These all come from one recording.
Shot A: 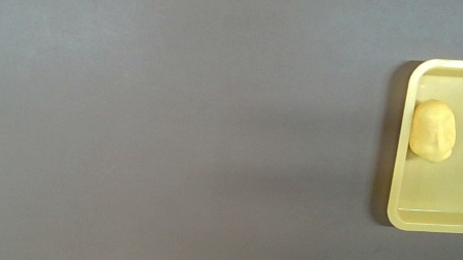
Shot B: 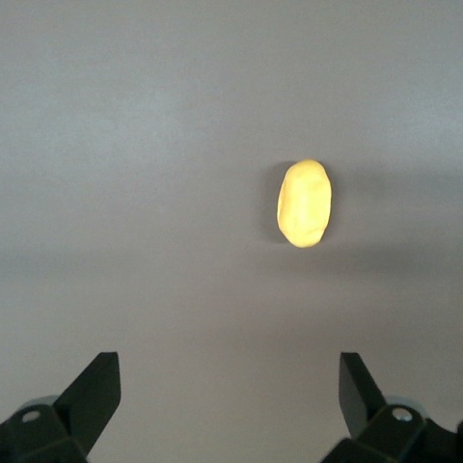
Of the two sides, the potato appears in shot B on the right.
